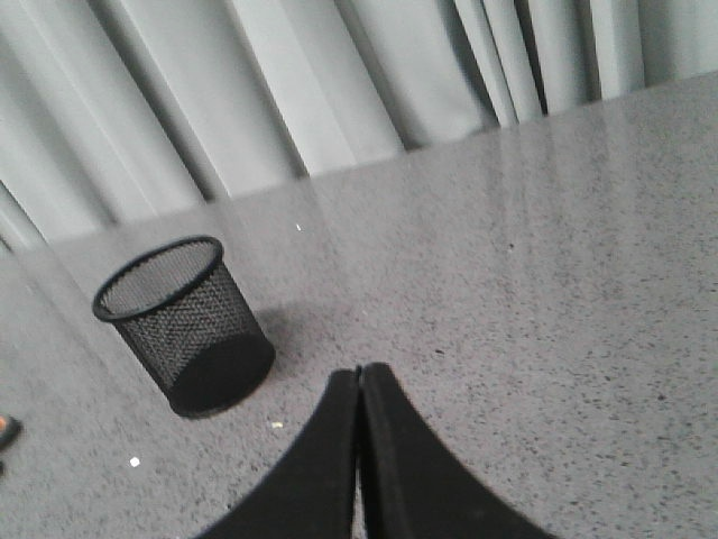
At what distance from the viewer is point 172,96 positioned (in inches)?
27.12

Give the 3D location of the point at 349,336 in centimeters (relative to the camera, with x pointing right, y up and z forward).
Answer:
(-1.0, -5.7, 39.7)

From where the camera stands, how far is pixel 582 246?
394 mm

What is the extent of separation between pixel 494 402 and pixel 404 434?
0.777ft

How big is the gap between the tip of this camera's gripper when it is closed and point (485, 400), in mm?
209

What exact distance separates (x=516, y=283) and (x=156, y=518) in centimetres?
26.9

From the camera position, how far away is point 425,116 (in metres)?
0.676

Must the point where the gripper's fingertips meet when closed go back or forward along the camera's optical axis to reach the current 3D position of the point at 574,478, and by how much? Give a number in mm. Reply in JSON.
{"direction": "forward", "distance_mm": 137}

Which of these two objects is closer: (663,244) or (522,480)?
(522,480)

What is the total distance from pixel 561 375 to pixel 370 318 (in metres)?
0.147

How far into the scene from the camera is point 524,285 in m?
0.380

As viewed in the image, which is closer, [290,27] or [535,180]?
[535,180]

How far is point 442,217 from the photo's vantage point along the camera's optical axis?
49.9cm

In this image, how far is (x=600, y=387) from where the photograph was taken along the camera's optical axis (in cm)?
29.0

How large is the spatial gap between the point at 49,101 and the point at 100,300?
19.89 inches

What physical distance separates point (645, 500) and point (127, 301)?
32.6 cm

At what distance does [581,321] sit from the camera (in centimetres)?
33.4

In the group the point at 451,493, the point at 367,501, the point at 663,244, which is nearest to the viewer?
the point at 451,493

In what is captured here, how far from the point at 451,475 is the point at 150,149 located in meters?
0.714

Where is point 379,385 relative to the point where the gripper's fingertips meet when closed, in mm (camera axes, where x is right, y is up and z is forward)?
(2, 8, -16)

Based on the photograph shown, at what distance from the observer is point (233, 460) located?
0.333 metres

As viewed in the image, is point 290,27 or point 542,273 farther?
point 290,27

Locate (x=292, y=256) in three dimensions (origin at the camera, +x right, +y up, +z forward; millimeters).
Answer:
(-69, 1, 531)

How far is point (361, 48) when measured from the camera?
2.070ft

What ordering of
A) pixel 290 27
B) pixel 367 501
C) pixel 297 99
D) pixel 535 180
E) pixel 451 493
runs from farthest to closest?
pixel 297 99, pixel 290 27, pixel 535 180, pixel 367 501, pixel 451 493

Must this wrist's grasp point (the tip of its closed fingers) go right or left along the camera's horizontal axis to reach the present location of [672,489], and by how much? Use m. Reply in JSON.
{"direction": "right", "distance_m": 0.131}

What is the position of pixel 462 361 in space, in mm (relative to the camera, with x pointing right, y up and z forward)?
(61, -64, 339)
